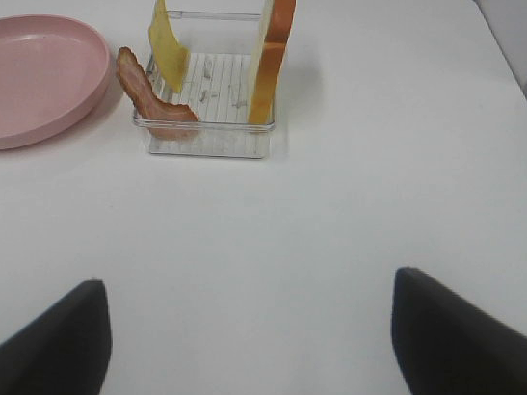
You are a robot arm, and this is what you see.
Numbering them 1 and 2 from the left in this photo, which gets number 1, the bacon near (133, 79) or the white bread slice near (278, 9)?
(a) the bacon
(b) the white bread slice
(a)
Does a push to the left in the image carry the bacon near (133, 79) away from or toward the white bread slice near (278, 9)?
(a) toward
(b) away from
(b)
